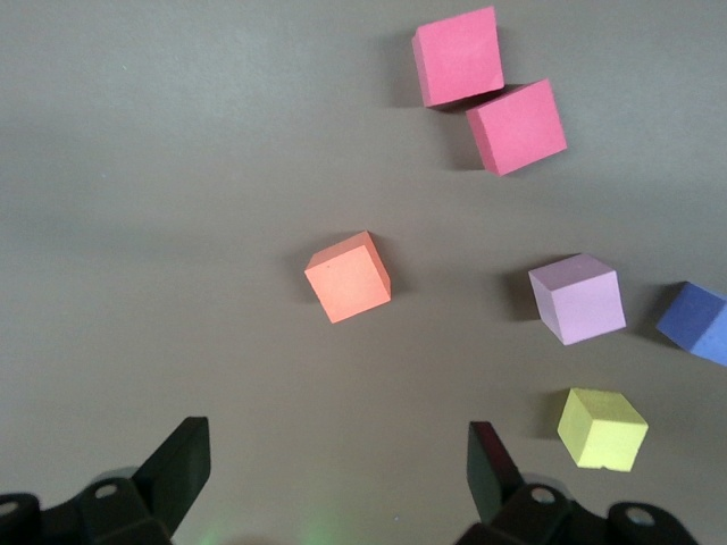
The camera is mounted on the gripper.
(1) Tell me which is farther from the gripper's fingertips, the purple block at (576, 288) or the orange block at (347, 275).
Solution: The purple block.
(2) Is the yellow block at (602, 430) currently to the right of your hand?
Solution: Yes.
(3) Should the gripper go down or up in the frame to narrow its gap to the pink block at (516, 127)?
Solution: Up.
(4) What lateral direction in this image must the pink block at (516, 127) travel to become aligned with the gripper?
Solution: Left.
(5) Which way does the yellow block at (602, 430) have to go in the picture to reach the purple block at (576, 288)? Up or down?
Solution: Up.
